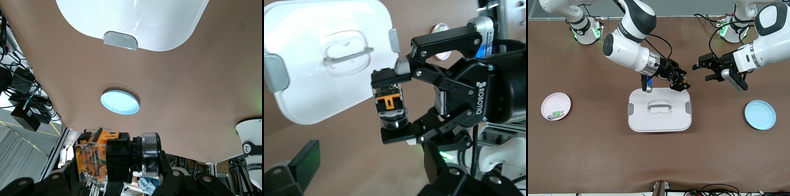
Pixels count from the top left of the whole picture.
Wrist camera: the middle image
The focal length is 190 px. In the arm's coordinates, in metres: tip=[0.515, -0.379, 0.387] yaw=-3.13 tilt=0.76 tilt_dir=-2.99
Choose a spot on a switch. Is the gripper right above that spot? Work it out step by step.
Switch: pixel (389, 103)
Spot straight below the gripper: (285, 117)
Error right in the image ≈ 0.038 m
Error up in the image ≈ 0.039 m
Image right, in the arm's axes = (cos(yaw), sin(yaw)) = (cos(-3.13), sin(-3.13)) = (-1.000, -0.012)
Image up, in the arm's axes = (-sin(yaw), cos(yaw)) = (0.012, -1.000)
Move = error right · image right + error up · image up = 0.038 · (-1.000, -0.012) + 0.039 · (0.012, -1.000) = (-0.038, -0.039) m
Target = tip + move = (0.515, -0.379) + (-0.038, -0.039) = (0.477, -0.418) m
Distance to move = √((-0.038)² + (-0.039)²) = 0.054 m
Lined up (within 0.02 m)? 0.054 ≥ 0.02, so no
